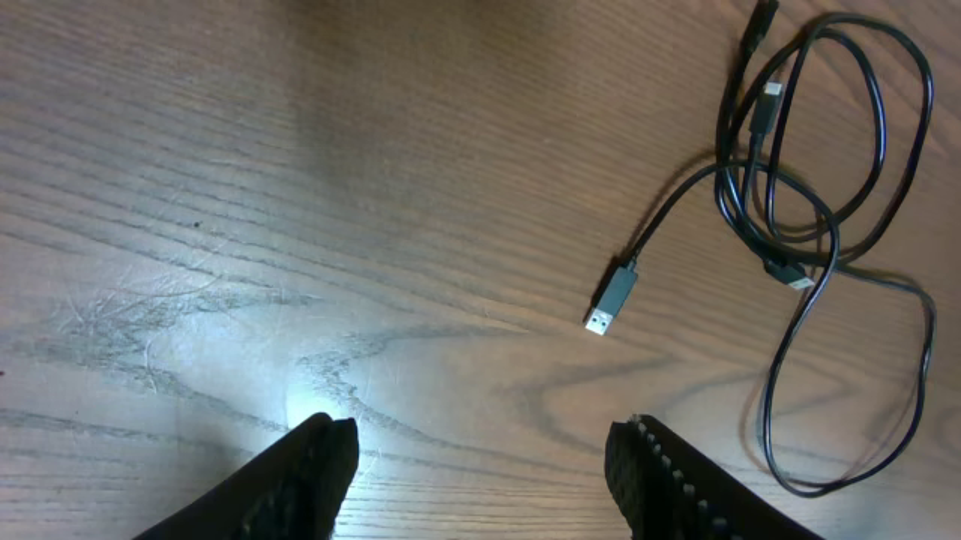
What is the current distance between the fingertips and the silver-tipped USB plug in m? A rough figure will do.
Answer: 0.19
